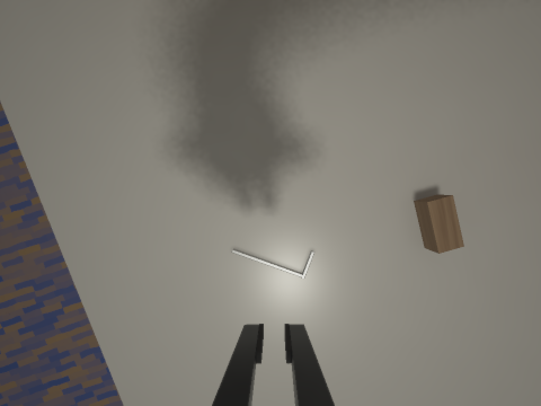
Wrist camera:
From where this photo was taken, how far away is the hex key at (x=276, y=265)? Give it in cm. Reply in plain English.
Seen from the camera, the hex key at (x=276, y=265) lies at a depth of 23.2 centimetres.
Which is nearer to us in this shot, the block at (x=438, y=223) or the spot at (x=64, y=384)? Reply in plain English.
Comparing how far the block at (x=438, y=223) and the spot at (x=64, y=384) are from the camera, the nearer is the block at (x=438, y=223).
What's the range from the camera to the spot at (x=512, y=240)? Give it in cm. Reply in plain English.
In camera coordinates, the spot at (x=512, y=240) has a depth of 23.4 centimetres.
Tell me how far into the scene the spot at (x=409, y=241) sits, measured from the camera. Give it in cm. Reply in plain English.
From the look of it, the spot at (x=409, y=241) is 23.5 centimetres from the camera.
